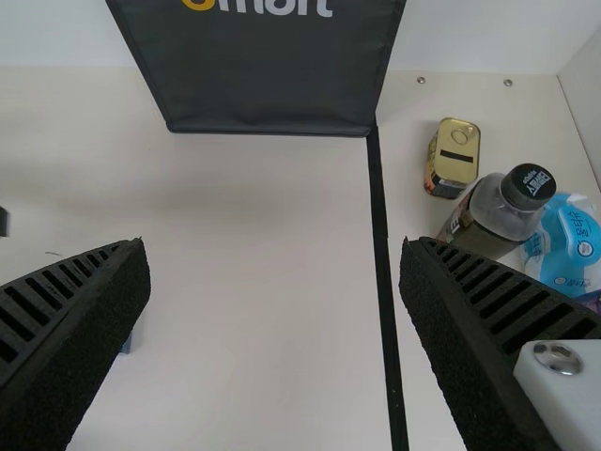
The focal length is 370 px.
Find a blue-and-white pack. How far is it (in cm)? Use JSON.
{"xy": [560, 256], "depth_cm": 41.5}
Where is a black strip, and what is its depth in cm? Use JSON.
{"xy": [374, 159], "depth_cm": 52.9}
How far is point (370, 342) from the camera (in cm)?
42.1
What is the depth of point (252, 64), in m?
0.435
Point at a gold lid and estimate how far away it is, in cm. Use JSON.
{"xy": [457, 145], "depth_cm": 48.4}
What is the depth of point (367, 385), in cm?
40.2
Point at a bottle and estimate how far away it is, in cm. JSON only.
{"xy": [495, 218], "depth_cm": 34.5}
